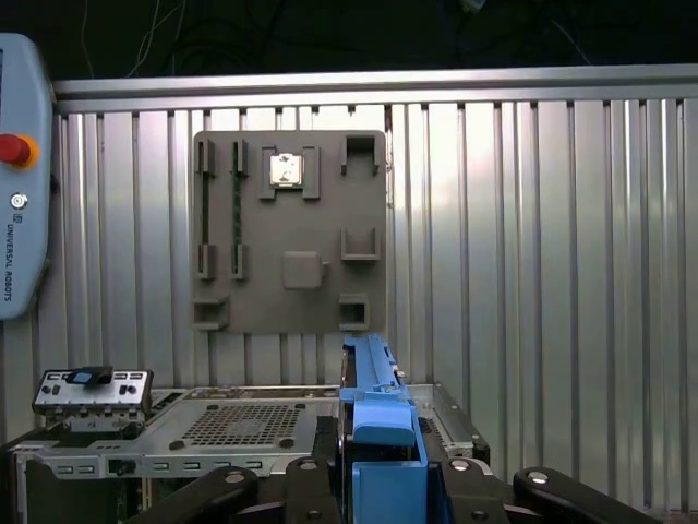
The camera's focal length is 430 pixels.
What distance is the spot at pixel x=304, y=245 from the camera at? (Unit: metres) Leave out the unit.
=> 0.458
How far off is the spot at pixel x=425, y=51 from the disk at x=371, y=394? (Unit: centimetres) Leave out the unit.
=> 134.5
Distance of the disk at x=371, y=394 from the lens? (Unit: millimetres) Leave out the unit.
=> 144
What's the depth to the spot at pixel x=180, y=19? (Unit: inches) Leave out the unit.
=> 50.7
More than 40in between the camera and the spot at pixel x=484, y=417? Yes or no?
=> no
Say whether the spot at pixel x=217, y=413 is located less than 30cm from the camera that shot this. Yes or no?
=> no
